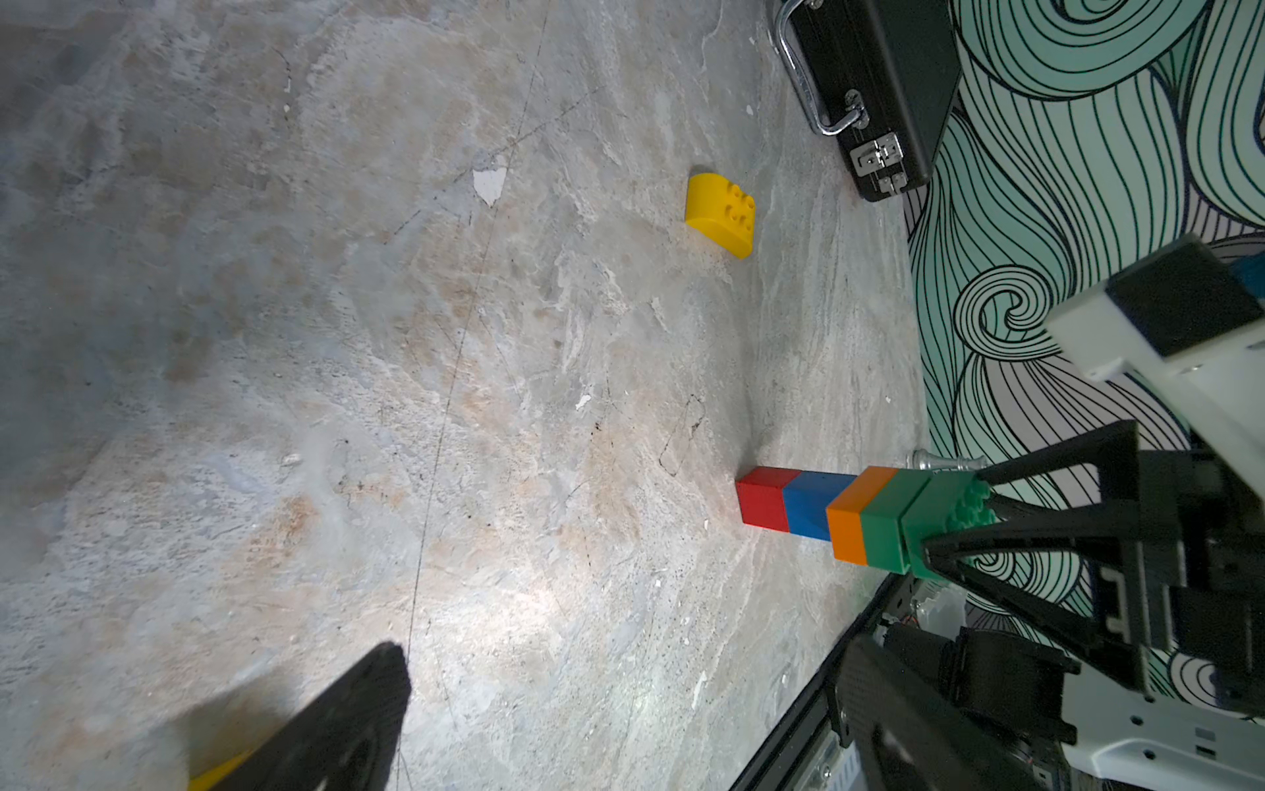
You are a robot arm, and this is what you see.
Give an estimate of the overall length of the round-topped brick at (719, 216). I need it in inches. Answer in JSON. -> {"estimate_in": 2.2}
